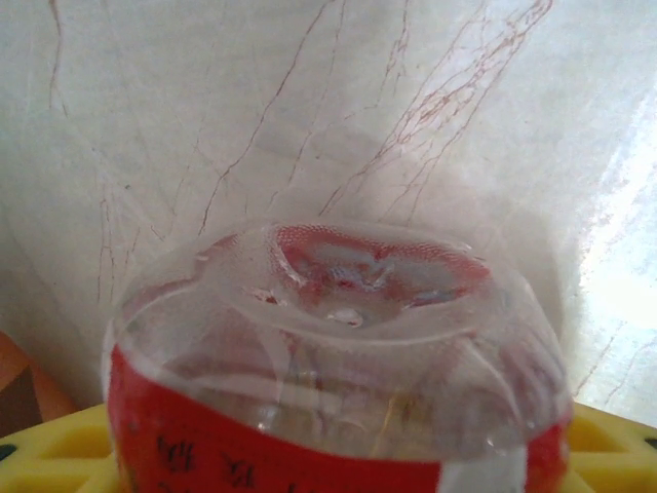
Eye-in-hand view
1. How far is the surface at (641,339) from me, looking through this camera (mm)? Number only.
80
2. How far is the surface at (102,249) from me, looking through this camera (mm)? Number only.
110
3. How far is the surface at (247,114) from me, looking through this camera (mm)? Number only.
88
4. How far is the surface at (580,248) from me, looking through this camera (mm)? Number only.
78
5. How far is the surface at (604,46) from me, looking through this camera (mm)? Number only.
68
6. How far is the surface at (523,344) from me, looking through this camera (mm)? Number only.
82
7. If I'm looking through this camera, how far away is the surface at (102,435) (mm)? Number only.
70
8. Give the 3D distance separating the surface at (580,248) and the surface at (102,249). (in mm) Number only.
116
